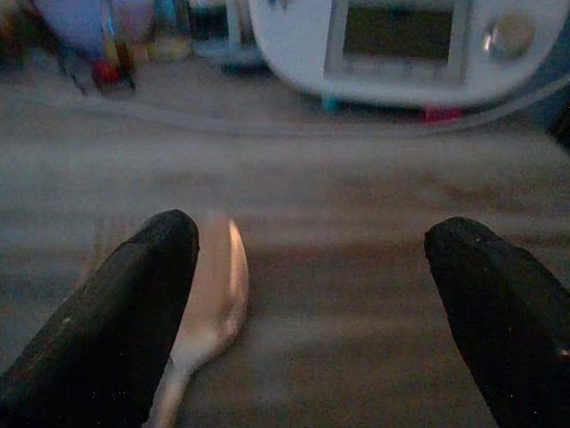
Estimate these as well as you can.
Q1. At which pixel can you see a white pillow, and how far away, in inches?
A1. There isn't a white pillow in this view.

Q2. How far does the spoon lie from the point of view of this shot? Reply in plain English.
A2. It's 6.2 inches away.

